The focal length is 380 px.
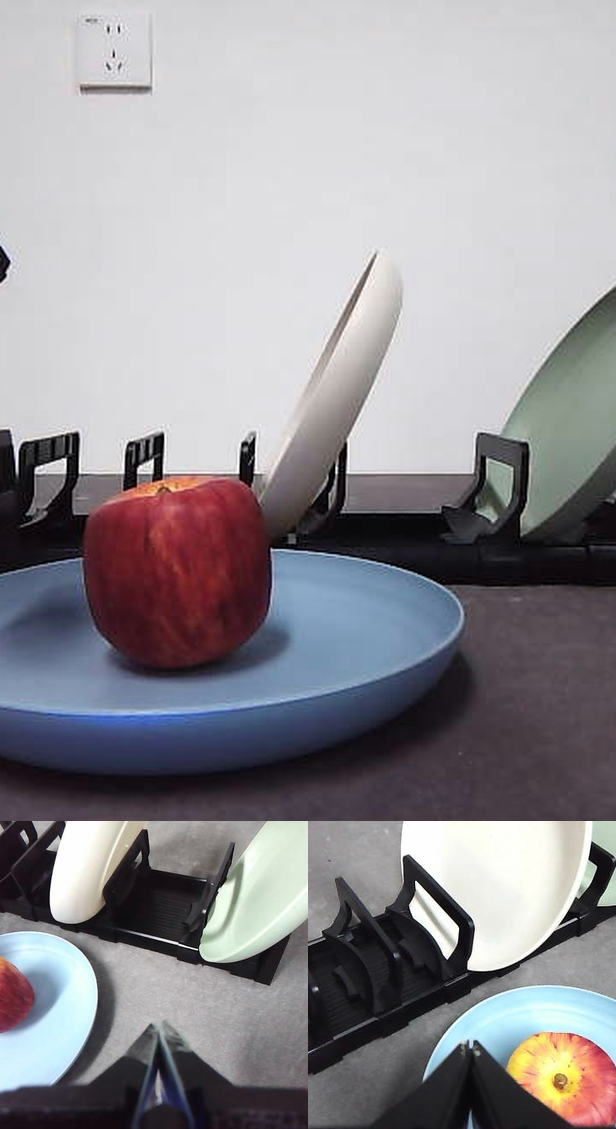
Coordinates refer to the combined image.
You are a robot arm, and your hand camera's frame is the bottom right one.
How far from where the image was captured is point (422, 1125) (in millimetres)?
78

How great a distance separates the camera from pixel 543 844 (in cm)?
28.9

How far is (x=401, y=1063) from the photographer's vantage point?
0.301 m

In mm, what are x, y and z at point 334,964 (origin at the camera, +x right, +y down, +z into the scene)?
(-116, -9, 354)

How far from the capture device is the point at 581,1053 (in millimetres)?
222

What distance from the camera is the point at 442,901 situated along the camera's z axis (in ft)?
1.040

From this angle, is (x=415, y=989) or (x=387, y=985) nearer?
(x=387, y=985)

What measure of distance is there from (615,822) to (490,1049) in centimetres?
26.1

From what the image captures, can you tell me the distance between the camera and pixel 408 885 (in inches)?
14.39

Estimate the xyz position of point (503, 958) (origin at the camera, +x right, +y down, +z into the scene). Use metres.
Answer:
(0.034, -0.013, 0.309)

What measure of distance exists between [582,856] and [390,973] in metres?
0.159

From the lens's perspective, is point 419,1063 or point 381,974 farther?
point 381,974

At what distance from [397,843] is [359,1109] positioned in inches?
13.60

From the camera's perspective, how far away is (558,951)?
385mm

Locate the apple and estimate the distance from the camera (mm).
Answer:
[565, 1079], 209 mm

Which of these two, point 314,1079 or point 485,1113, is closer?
point 485,1113

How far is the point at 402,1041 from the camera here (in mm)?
314

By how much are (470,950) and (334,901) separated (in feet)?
0.619
